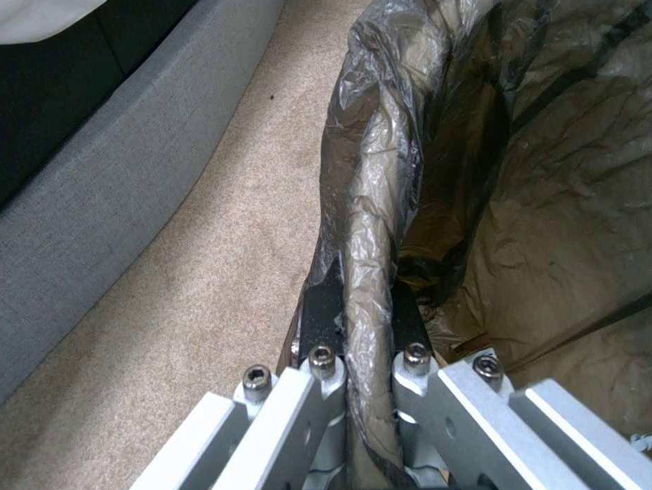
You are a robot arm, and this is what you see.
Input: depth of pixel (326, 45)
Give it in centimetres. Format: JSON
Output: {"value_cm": 90.7}
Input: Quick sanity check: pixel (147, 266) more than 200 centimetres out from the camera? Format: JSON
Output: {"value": false}
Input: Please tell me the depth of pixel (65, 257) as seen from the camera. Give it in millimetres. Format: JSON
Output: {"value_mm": 525}
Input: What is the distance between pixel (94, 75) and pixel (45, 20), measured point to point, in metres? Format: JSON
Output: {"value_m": 0.106}
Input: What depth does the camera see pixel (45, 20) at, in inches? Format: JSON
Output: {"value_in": 15.5}
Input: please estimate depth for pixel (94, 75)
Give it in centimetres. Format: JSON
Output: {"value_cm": 49.9}
